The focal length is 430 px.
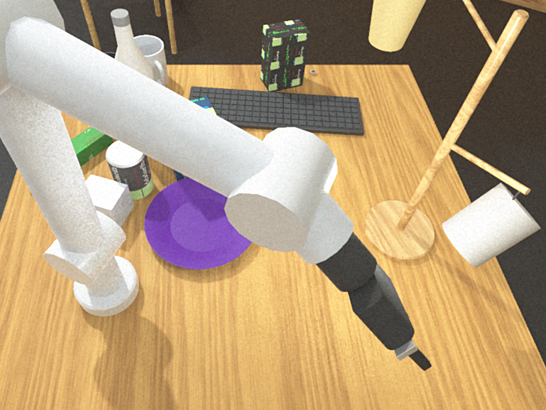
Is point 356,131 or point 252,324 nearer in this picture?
point 252,324

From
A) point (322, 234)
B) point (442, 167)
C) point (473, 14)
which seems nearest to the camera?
point (322, 234)

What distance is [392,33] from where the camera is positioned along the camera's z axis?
2.230 feet

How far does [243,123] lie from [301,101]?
0.168 metres

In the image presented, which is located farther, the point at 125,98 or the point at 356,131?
the point at 356,131

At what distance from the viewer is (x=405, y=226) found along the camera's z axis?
0.866 metres

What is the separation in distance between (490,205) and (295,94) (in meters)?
0.627

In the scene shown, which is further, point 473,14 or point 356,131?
point 356,131

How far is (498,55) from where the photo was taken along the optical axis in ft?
1.797

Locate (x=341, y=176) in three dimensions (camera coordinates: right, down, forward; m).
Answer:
(0.156, -0.064, 0.973)

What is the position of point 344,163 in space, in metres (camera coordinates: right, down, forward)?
(0.166, -0.096, 0.997)

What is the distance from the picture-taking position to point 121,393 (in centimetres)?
67.5

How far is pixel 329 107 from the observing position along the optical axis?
3.553ft

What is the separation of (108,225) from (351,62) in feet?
6.790

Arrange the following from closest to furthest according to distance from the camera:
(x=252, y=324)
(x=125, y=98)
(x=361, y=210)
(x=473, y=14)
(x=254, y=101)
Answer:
(x=125, y=98)
(x=473, y=14)
(x=252, y=324)
(x=361, y=210)
(x=254, y=101)

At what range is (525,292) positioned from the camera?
1631 mm

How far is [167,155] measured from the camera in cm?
36.6

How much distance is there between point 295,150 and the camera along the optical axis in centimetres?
38.2

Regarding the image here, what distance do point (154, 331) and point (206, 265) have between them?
14.4 cm

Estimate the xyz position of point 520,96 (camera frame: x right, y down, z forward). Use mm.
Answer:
(1351, -592, 2343)

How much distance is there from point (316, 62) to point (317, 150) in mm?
2144

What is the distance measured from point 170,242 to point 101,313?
176 mm

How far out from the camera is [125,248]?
32.52 inches
